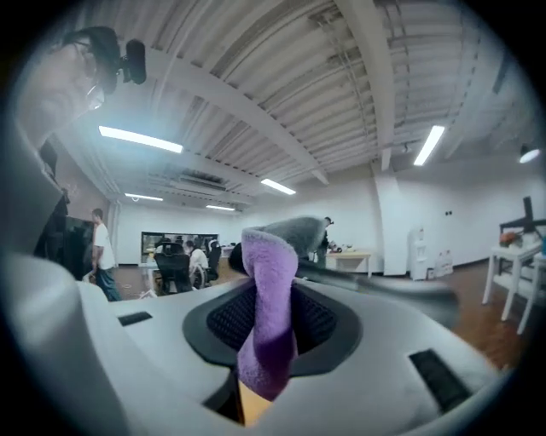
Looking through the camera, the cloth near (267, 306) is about 8.5cm away.
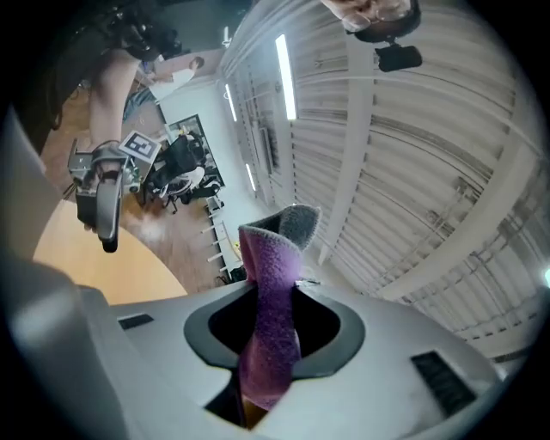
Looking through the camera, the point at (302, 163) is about 275.7cm away.
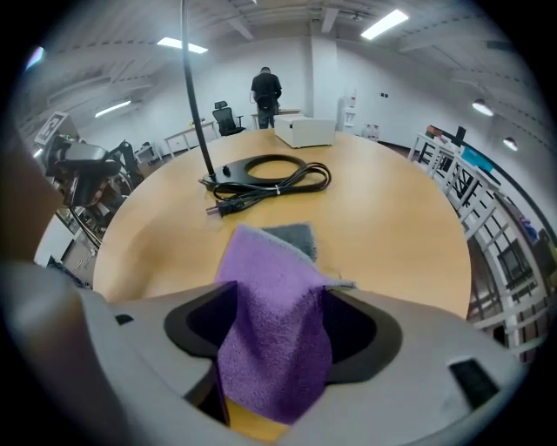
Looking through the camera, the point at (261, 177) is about 26.3cm away.
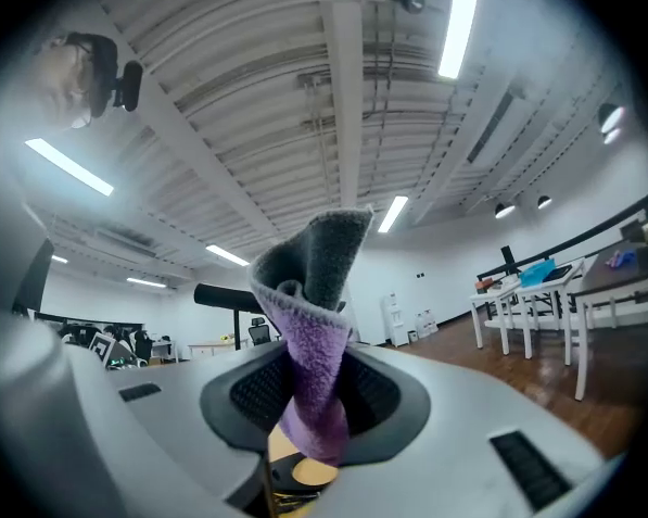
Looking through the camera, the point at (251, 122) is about 128.8cm away.
